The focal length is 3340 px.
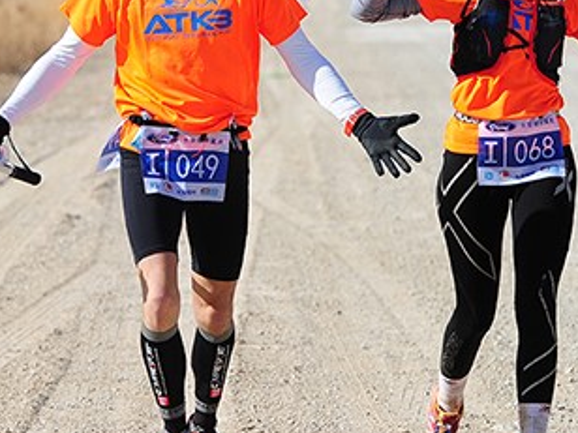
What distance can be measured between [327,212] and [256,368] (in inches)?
291

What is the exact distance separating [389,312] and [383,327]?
0.64m

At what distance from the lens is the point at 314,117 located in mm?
30365

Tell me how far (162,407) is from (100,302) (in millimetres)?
5969

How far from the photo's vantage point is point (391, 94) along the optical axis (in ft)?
110

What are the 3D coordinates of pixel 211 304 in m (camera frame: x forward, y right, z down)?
(10.73, -0.25, 0.28)

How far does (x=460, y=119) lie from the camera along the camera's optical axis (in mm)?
10586

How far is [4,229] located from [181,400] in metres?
9.81

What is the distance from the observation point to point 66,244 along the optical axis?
19.6 meters

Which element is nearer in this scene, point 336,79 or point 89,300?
point 336,79

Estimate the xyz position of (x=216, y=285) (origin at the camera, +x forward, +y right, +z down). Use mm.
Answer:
(10616, -229, 220)

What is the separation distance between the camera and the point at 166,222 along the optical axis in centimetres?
1043

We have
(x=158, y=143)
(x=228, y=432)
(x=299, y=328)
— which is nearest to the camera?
(x=158, y=143)

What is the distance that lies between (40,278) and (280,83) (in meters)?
17.8

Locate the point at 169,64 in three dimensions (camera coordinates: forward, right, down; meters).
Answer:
(10.26, -0.37, -0.47)

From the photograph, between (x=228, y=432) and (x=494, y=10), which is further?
(x=228, y=432)

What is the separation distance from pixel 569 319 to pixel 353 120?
242 inches

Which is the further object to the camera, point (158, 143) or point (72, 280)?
point (72, 280)

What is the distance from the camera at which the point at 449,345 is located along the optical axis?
35.8 feet

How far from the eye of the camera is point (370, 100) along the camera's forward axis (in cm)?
3283

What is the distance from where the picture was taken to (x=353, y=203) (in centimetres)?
2239

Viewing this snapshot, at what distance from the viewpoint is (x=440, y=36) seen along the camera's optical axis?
1840 inches

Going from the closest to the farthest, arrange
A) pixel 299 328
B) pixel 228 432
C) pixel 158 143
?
pixel 158 143, pixel 228 432, pixel 299 328
